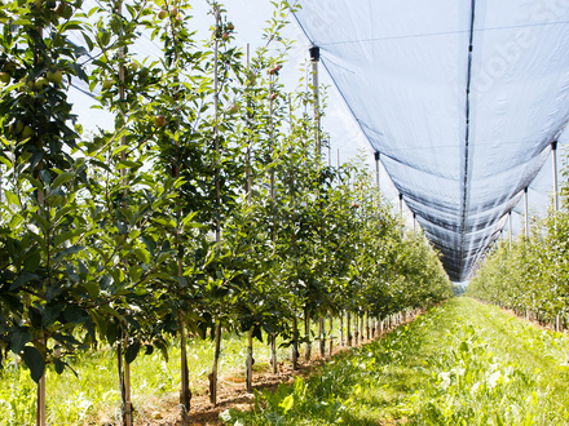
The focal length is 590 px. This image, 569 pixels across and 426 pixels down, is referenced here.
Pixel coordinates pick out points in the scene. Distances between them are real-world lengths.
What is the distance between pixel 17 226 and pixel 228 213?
3050mm

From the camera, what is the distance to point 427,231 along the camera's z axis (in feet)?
105

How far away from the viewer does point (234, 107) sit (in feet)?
18.3

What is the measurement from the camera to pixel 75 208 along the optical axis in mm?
2175

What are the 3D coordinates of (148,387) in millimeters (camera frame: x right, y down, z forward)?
(-1526, 1953, 6288)

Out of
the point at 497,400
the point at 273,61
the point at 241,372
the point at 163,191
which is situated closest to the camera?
the point at 163,191

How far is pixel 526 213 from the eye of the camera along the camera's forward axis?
28.1 meters

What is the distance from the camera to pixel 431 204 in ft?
71.7

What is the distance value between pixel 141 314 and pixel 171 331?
1.61 meters

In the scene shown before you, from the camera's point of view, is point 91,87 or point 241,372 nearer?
point 91,87

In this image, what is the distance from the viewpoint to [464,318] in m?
22.5

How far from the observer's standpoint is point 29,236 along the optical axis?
76.3 inches

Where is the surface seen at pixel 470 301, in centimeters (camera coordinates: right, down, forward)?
(1618, 833, 5724)

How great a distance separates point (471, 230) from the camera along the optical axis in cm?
2846

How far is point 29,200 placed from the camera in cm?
281

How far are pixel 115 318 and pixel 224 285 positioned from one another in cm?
242

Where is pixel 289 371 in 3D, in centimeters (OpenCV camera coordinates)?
(3, 239, 884)

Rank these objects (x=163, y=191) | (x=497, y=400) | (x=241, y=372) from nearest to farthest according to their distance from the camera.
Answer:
(x=163, y=191), (x=497, y=400), (x=241, y=372)

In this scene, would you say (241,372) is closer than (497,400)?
No

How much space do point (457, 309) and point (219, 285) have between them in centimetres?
3179

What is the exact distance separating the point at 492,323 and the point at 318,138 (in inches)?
528

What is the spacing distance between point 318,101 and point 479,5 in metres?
2.78
